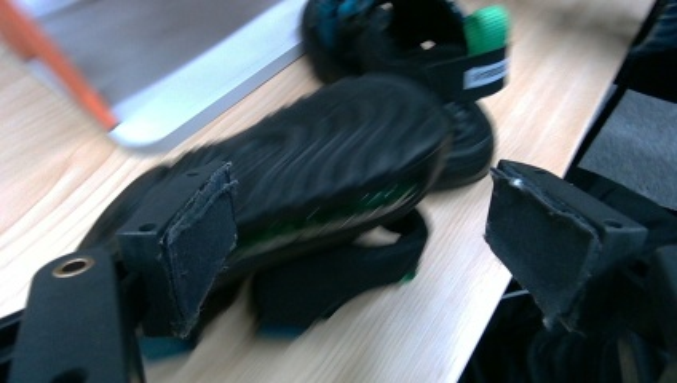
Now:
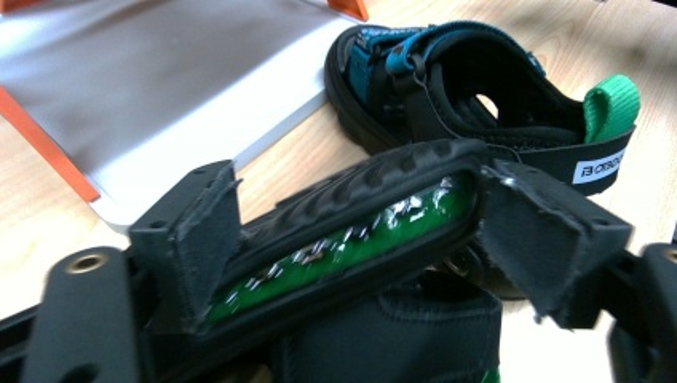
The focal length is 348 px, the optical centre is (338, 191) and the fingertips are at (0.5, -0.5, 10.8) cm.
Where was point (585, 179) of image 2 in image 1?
[473, 85]
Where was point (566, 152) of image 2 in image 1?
[455, 62]
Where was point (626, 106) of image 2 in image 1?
[496, 25]
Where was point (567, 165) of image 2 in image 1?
[457, 74]
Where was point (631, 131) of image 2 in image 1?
[505, 45]
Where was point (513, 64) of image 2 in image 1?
[434, 1]
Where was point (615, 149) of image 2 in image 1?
[496, 59]
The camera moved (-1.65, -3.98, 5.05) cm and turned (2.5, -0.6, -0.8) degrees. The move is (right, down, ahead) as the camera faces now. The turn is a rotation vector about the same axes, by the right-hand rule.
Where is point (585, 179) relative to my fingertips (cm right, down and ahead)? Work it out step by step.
Match in image 1: (473, 85)
Lens distortion: small
Corrected for the turn = (473, 85) rotated by (-2.5, 0.6, 0.8) degrees = (477, 103)
Parallax in x = 477 - 585 = -108 px
Pixels from centre = 477 - 338 = 139 px
Depth = (focal length × move right - pixels from centre × move ahead) / parallax = (348 × (-1.65) - 139 × 5.05) / (-108) = (-574.2 - 701.95) / (-108) = -1276.15 / (-108) = 11.8 cm
Right of the camera = (x - centre x) × depth / focal length = (585 - 338) × 11.8 / 348 = 8.4 cm
Down from the camera = (y - centre y) × depth / focal length = (179 - 191) × 11.8 / 348 = -0.4 cm
From the fingertips = (right, down, depth) - fingertips = (8.4, -0.4, 11.8) - (0.5, -0.5, 10.8) = (7.9, 0.1, 1.0) cm
Between the fingers? no
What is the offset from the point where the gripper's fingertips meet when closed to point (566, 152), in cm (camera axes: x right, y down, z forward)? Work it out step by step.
Match in image 1: (455, 62)
Lens distortion: small
Corrected for the turn = (455, 62) rotated by (-2.5, 0.6, 0.8) degrees = (459, 80)
Parallax in x = 459 - 566 = -107 px
Pixels from centre = 459 - 338 = 121 px
Depth = (focal length × move right - pixels from centre × move ahead) / parallax = (348 × (-1.65) - 121 × 5.05) / (-107) = (-574.2 - 611.05) / (-107) = -1185.25 / (-107) = 11.1 cm
Right of the camera = (x - centre x) × depth / focal length = (566 - 338) × 11.1 / 348 = 7.3 cm
Down from the camera = (y - centre y) × depth / focal length = (152 - 191) × 11.1 / 348 = -1.2 cm
From the fingertips = (right, down, depth) - fingertips = (7.3, -1.2, 11.1) - (0.5, -0.5, 10.8) = (6.8, -0.7, 0.3) cm
Between the fingers? no
